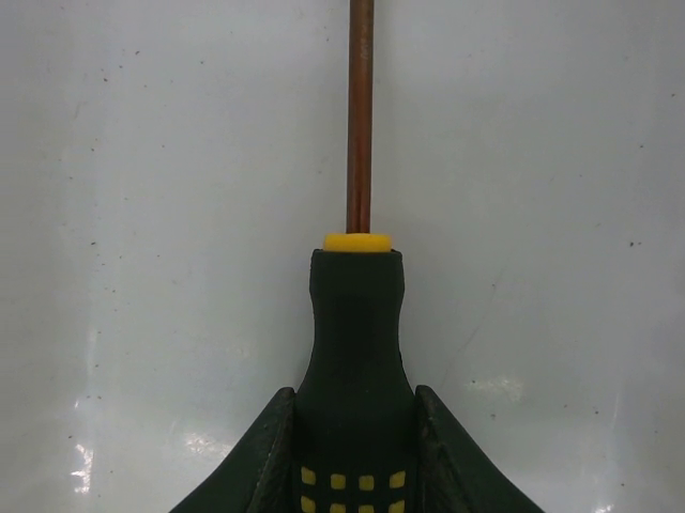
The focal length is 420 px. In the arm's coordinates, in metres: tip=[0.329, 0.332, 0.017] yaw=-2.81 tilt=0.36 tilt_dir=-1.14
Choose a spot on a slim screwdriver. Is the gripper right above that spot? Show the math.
Slim screwdriver: at (356, 353)
Going straight down, the gripper lands at: (355, 409)
Gap right in the image ~ 0.001 m
Gap up in the image ~ 0.018 m
Image right, in the arm's axes = (cos(yaw), sin(yaw)) = (cos(-2.81), sin(-2.81)) = (-0.946, -0.326)
Image up, in the arm's axes = (-sin(yaw), cos(yaw)) = (0.326, -0.946)
Move = gap right * image right + gap up * image up = 0.001 * (-0.946, -0.326) + 0.018 * (0.326, -0.946) = (0.005, -0.017) m
New position = tip + move = (0.329, 0.332) + (0.005, -0.017) = (0.334, 0.315) m
Length of the move = sqrt(0.005**2 + (-0.017)**2) = 0.018 m
Lined up (within 0.02 m)? 0.018 < 0.02, so yes
